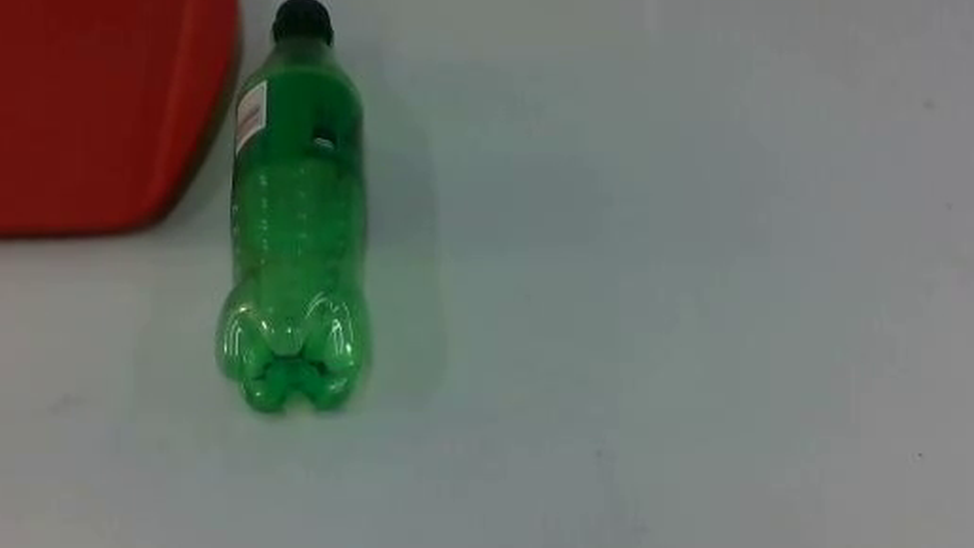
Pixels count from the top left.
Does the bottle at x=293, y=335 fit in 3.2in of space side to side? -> yep
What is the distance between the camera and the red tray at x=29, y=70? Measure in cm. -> 62.5cm
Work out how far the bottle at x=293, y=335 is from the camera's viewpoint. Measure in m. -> 0.448m
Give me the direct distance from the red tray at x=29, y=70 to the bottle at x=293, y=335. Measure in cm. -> 28.0cm
